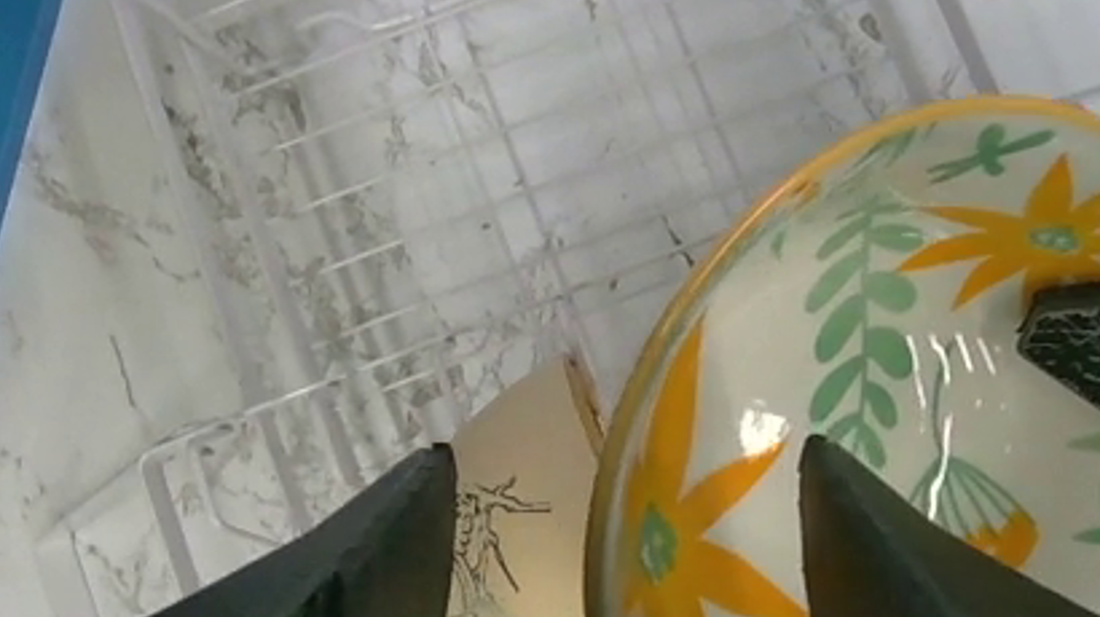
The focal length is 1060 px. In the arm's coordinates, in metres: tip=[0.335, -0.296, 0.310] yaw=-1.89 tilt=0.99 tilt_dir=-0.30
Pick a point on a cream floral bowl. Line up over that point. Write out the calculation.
Cream floral bowl: pixel (857, 309)
Going straight down, the gripper lands at: (631, 468)
Offset right in the image ≈ 0.040 m
Offset up in the image ≈ 0.028 m
Image right, in the arm's axes = (cos(yaw), sin(yaw)) = (cos(-1.89), sin(-1.89)) = (-0.314, -0.949)
Image up, in the arm's axes = (-sin(yaw), cos(yaw)) = (0.949, -0.314)
Move = offset right × image right + offset up × image up = 0.040 × (-0.314, -0.949) + 0.028 × (0.949, -0.314) = (0.014, -0.047) m
New position = tip + move = (0.335, -0.296) + (0.014, -0.047) = (0.349, -0.343) m
Distance to move = √(0.014² + (-0.047)²) = 0.049 m
Already lined up (within 0.02 m)? 0.049 ≥ 0.02, so no
